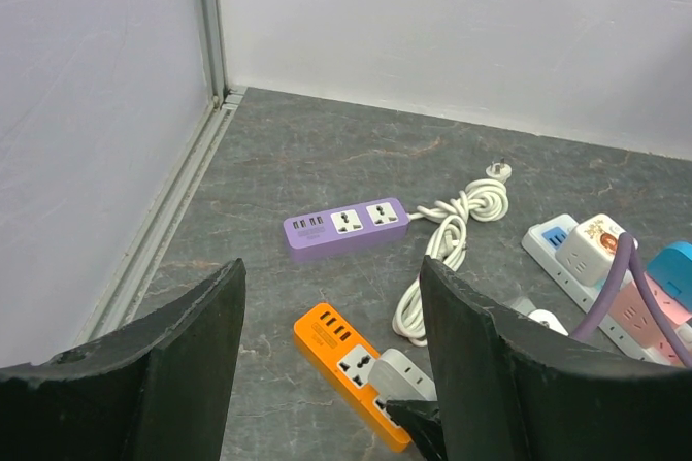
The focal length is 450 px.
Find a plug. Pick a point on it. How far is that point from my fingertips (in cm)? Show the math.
Where the fingertips would meet: pixel (334, 270), depth ~ 14.9 cm
Plug: pixel (401, 383), depth ~ 37.1 cm
Forward = object depth - fingertip depth = 37.1 - 14.9 = 22.2 cm
Right of the fingertips ~ 5.3 cm
Down from the fingertips ~ 12.1 cm
Straight-line distance = sqrt(forward**2 + right**2 + down**2) = sqrt(22.2**2 + 5.3**2 + 12.1**2) = 25.8 cm
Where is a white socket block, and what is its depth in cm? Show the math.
Pixel: (586, 252)
Opposite edges: (571, 274), (615, 221)
Apparent size = sqrt((615 - 571)**2 + (274 - 221)**2) = 69 px
True size ~ 7.8 cm
Depth = focal length * true size / apparent size = 450 * 7.8 / 69 = 50.9 cm
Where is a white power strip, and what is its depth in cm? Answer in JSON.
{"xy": [537, 247], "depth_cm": 57.6}
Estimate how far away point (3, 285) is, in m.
0.381
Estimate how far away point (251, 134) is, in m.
0.703
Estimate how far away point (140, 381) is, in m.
0.067
